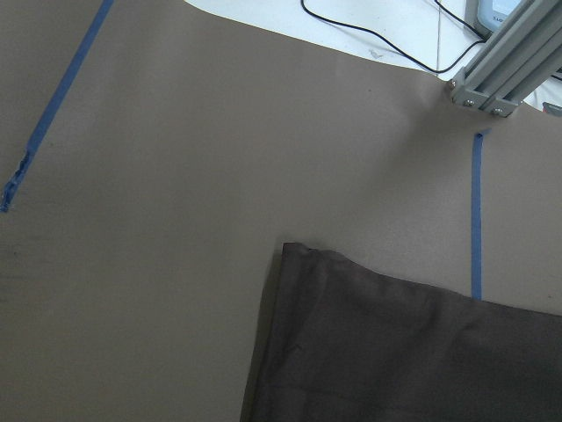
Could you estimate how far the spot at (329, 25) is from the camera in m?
about 0.598 metres
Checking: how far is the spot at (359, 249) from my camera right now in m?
about 0.358 metres
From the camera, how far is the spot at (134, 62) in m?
about 0.388 metres
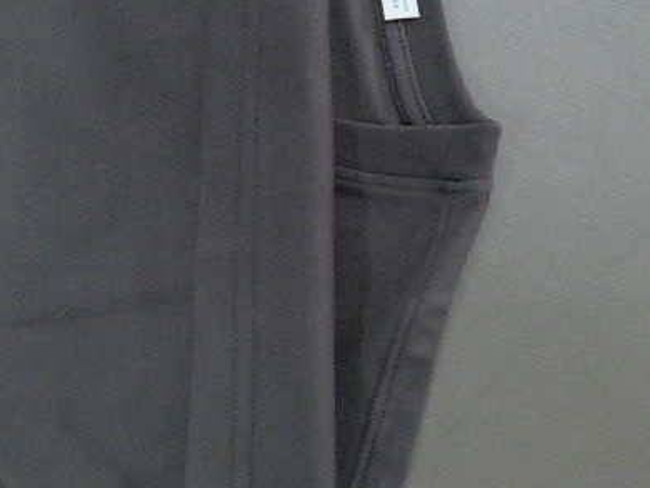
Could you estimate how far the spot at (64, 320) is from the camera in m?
about 0.265 metres
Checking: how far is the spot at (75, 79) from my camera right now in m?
about 0.281 metres
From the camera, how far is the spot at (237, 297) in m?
about 0.255 metres
